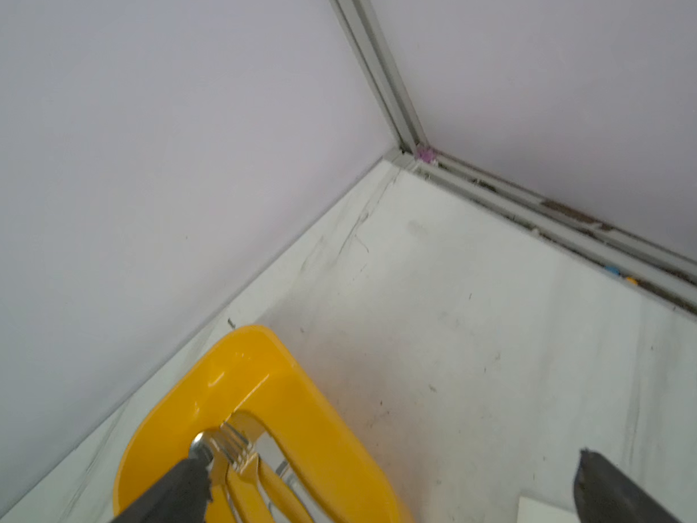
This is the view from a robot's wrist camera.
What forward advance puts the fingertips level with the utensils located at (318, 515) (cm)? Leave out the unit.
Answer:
10.8
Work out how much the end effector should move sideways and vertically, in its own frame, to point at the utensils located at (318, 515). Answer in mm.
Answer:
left: 47 and down: 197
